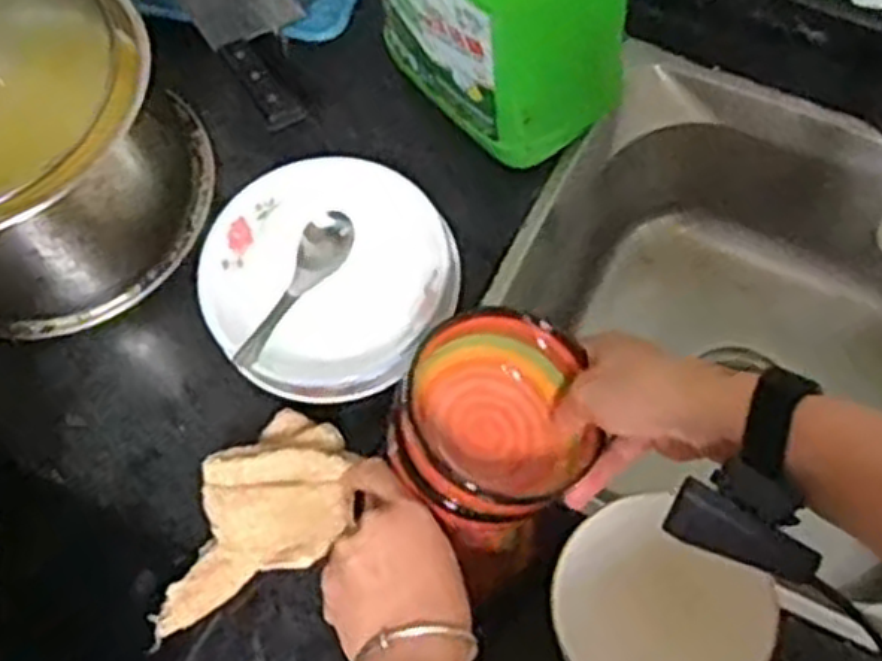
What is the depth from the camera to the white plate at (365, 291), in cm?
73.1
